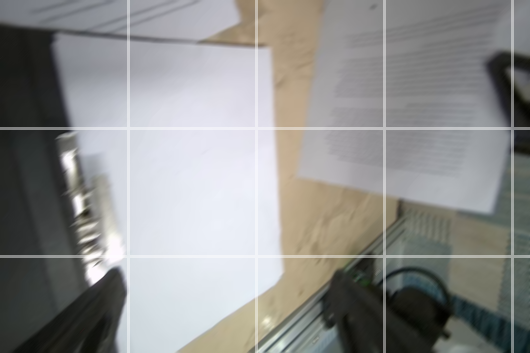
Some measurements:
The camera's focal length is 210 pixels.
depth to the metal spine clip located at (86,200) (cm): 17.5
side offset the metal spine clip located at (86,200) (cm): 11.9 to the left
